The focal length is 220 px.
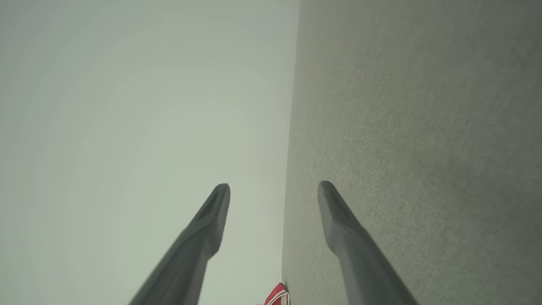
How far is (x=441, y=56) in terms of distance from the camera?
12.9 centimetres

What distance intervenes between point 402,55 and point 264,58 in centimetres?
43.7

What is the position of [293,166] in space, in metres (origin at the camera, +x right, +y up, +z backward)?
(0.042, -0.026, -0.415)

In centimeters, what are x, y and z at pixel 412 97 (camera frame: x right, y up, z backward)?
(9.5, 3.7, -14.8)

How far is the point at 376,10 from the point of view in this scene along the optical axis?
7.24 inches

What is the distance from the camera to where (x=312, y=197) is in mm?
312

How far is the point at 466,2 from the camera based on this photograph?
11.5 centimetres

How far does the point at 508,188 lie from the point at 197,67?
1.853ft

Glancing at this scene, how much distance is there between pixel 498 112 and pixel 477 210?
4.9 cm

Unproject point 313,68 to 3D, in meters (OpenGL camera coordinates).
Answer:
(0.059, 0.117, -0.316)

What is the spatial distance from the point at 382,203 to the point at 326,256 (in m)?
0.140

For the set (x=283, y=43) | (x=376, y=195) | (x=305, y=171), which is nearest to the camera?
(x=376, y=195)

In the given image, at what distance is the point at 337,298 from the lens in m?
0.245

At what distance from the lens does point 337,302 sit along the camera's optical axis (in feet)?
0.807

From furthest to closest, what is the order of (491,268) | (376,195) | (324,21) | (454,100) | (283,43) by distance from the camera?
(283,43)
(324,21)
(376,195)
(454,100)
(491,268)

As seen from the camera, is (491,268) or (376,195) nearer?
(491,268)

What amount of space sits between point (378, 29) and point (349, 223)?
0.172 metres

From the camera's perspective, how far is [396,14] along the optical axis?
0.534 feet

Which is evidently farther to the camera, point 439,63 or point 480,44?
point 439,63

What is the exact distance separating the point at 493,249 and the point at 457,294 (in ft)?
0.125

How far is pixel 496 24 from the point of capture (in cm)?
10.2

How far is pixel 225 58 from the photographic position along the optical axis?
0.541m

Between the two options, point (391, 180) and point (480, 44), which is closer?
point (480, 44)
